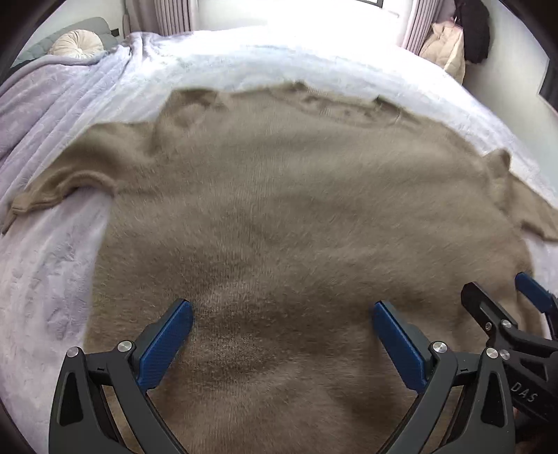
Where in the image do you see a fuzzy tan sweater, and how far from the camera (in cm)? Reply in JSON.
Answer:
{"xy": [296, 217], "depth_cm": 13.1}

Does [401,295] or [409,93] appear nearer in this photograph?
[401,295]

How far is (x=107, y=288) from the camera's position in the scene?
0.348 feet

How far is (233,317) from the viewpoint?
4.11 inches

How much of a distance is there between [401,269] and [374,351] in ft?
0.16

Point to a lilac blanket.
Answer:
[52, 104]

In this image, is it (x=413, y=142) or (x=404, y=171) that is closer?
(x=404, y=171)

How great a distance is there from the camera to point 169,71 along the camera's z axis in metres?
0.35

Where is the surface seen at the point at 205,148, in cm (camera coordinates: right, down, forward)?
(-6.3, -7.4, 16.1)

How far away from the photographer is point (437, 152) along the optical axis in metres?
0.18

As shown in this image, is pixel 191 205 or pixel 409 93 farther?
pixel 409 93

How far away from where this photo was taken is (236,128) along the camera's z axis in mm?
178

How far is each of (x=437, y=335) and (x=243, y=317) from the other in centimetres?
11.0

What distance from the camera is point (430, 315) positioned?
0.10 metres

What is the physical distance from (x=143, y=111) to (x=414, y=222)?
1.248 ft

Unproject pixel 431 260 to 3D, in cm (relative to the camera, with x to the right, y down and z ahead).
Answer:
(9.7, 1.5, 11.3)

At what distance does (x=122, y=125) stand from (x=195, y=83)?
15.7cm

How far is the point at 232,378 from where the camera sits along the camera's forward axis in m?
0.09

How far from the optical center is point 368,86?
27.8 centimetres
